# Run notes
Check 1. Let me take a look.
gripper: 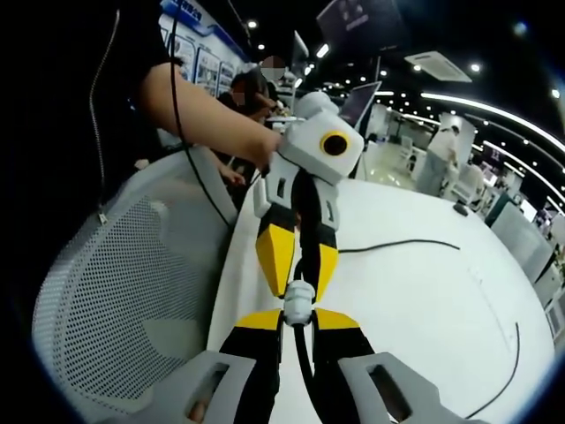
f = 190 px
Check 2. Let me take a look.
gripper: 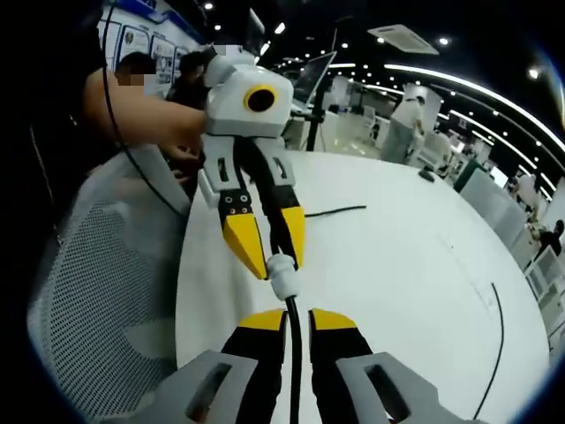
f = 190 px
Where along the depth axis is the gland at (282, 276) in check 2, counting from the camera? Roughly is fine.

about 120 mm

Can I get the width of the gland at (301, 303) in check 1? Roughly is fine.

about 17 mm

